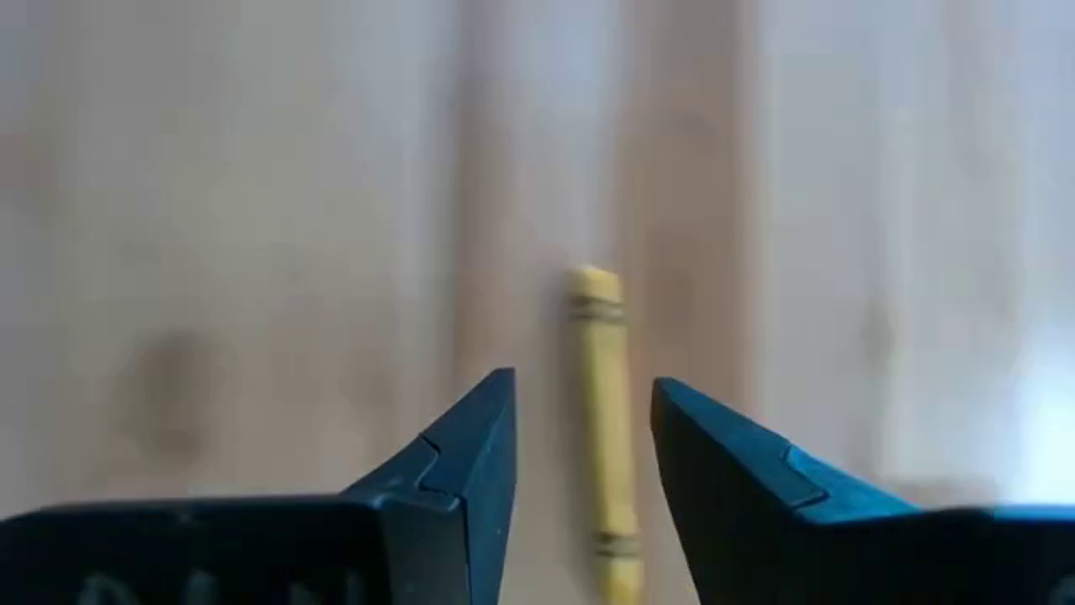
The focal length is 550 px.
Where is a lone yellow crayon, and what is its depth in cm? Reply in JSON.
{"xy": [600, 412], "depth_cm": 14.8}
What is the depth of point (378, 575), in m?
0.037
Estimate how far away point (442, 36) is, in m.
0.144
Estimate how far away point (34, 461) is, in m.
0.128
